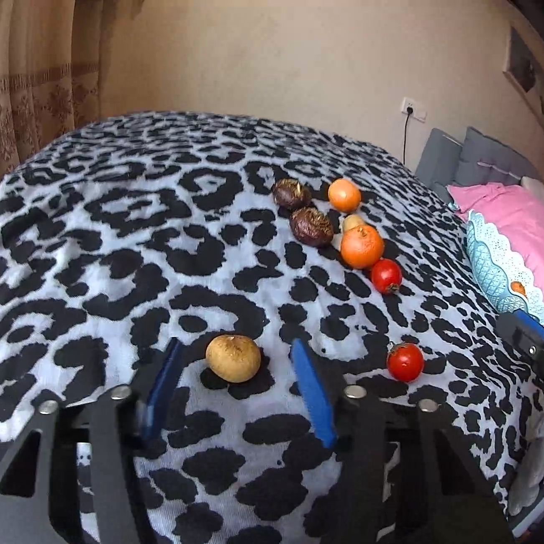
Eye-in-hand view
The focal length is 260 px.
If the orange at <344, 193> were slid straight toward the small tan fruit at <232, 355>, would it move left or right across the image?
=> left
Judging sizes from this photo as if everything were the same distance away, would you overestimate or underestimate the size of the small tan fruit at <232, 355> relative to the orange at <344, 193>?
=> overestimate
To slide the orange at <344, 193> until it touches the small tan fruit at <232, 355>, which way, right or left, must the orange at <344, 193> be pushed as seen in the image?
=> left
